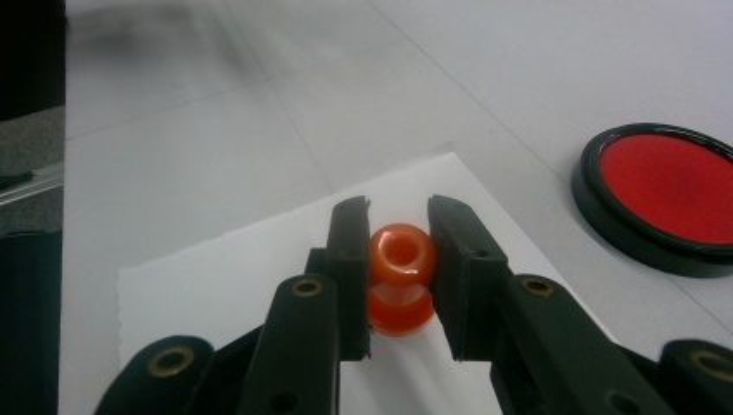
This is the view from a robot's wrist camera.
Question: camera to the small orange stamp seen at (400, 277) distance pls
Answer: I'd estimate 80 millimetres.

Question: Out of point (516, 158) and point (688, 80), which is closer in?
Answer: Should be point (516, 158).

Question: Can you estimate how far the small orange stamp seen at (400, 277) is from point (640, 272)?
Answer: Just about 108 millimetres.

Question: In this picture, how far from the camera is point (726, 229)?
Answer: Point (726, 229) sits about 131 millimetres away.

Question: What's the camera's distance to point (401, 146)?
Answer: Its depth is about 179 millimetres.

Question: Now find how far point (493, 178) is from point (401, 146).
Answer: About 45 millimetres.

Question: How far is point (726, 229) to point (127, 284)?
Answer: The distance is about 216 millimetres.

Question: Could you tell me how far apart point (516, 158) and point (688, 80) really are?
Answer: approx 119 millimetres

